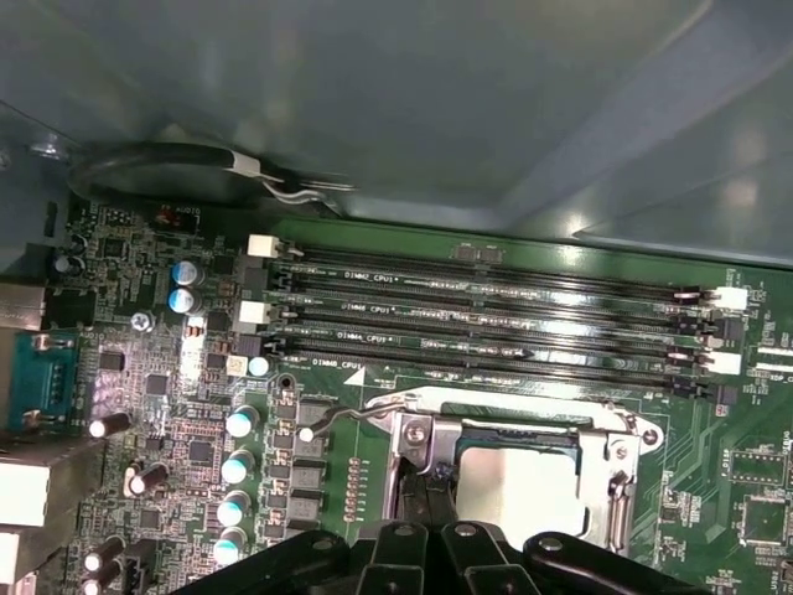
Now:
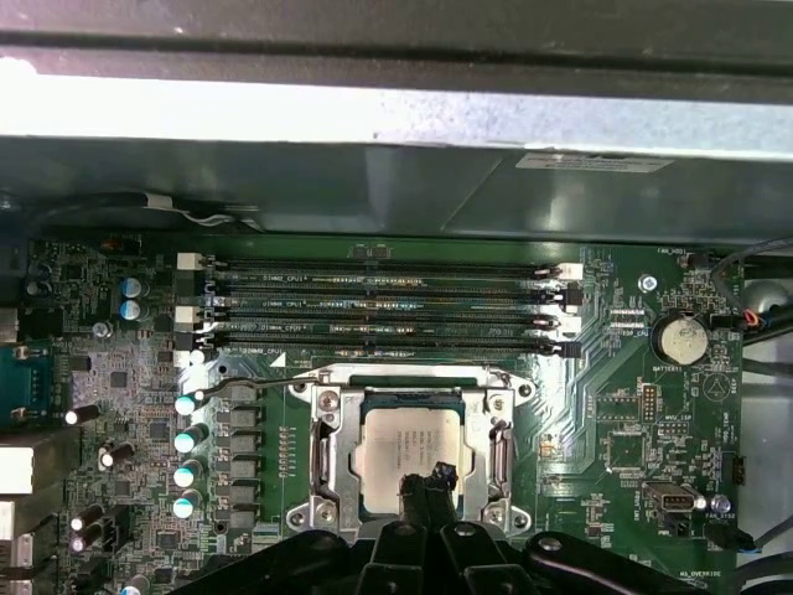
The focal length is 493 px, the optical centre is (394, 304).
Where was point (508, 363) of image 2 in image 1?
[632, 403]
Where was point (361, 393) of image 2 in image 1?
[457, 426]
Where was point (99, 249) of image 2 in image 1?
[151, 222]
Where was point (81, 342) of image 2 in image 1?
[114, 335]
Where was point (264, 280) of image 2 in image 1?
[346, 277]
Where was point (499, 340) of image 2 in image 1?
[626, 374]
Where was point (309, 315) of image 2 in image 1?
[397, 325]
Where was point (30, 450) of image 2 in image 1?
[46, 471]
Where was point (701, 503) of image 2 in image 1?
out of view
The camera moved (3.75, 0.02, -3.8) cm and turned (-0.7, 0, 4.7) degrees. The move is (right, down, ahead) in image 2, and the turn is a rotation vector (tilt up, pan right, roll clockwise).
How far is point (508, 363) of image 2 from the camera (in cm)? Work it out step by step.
Same point in image 1: (632, 403)
Lens distortion: small
Without the rotation = (632, 403) rotated by (0.7, 0, -4.7) degrees = (639, 377)
Disparity in x = 639 − 508 = 131 px
Pixels from centre = 639 − 394 = 245 px
Depth = (focal length × move right − pixels from centre × move ahead) / disparity = (493 × 3.75 − 245 × (-3.8)) / 131 = (1848.75 − (-931)) / 131 = 2779.75 / 131 = 21.2 cm
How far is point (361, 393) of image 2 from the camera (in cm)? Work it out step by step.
Same point in image 1: (457, 426)
Lens distortion: small
Without the rotation = (457, 426) rotated by (0.7, 0, -4.7) degrees = (466, 414)
Disparity in x = 466 − 361 = 105 px
Pixels from centre = 466 − 394 = 72 px
Depth = (focal length × move right − pixels from centre × move ahead) / disparity = (493 × 3.75 − 72 × (-3.8)) / 105 = (1848.75 − (-273.6)) / 105 = 2122.35 / 105 = 20.2 cm
